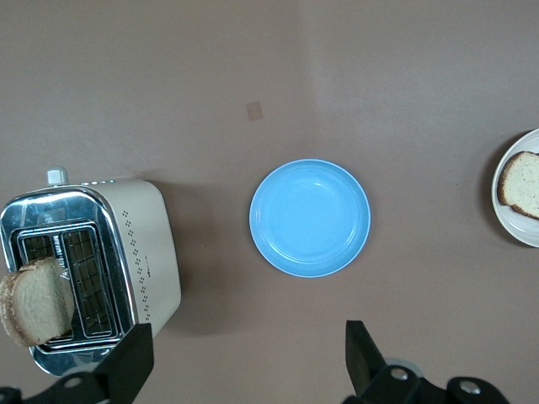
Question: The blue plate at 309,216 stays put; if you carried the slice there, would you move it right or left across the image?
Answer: right

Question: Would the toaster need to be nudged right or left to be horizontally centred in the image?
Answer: right

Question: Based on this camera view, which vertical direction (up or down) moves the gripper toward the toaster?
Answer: up

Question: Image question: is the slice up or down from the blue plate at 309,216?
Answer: down

